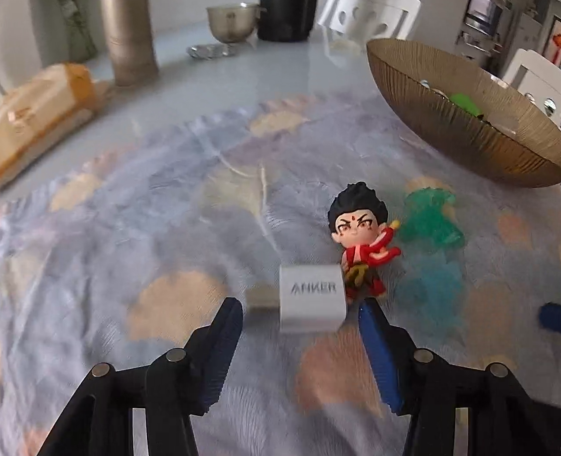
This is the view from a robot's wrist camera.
In terms of distance to the camera, which is greater: the red-robed figurine at (361,240) or the metal cup at (232,22)?

the metal cup

How distant is pixel (441,249) from the white Anker charger at (311,303)?

10.6 centimetres

What is the distance between the camera and the white Anker charger at (311,303)?

10.5 centimetres

Can you tell how far pixel (475,108) is from the camera?

25.5 centimetres

Quick one: depth of the green toy at (431,222)?

14.9 centimetres

Please tell me the depth of pixel (469,38) as seen from the camera.

237.4 centimetres

Say the depth of pixel (306,397).

10.3 centimetres

Distance of pixel (337,50) from the lens?

42.2 centimetres

